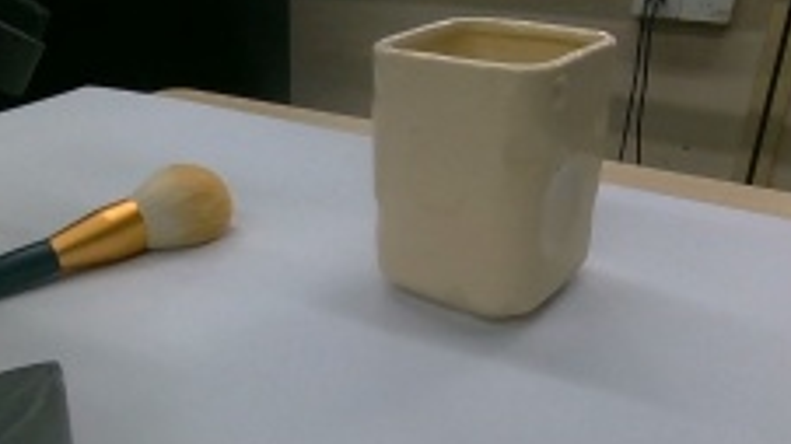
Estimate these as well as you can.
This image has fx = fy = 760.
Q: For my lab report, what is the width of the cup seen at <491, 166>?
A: 9.4 centimeters
